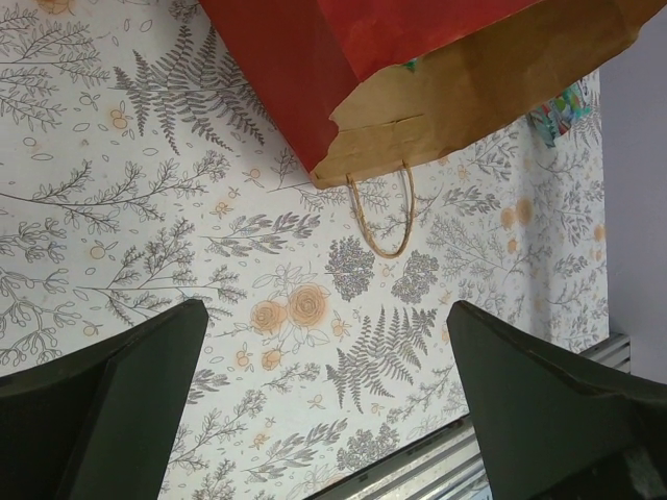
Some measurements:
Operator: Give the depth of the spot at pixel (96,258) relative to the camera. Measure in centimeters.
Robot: 28.1
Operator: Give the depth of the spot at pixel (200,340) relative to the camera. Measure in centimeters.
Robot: 14.2
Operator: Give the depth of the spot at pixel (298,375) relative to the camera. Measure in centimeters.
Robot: 37.3
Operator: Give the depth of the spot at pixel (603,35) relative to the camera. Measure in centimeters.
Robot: 31.5
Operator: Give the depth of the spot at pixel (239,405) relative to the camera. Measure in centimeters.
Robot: 34.2
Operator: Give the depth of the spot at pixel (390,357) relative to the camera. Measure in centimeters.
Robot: 43.3
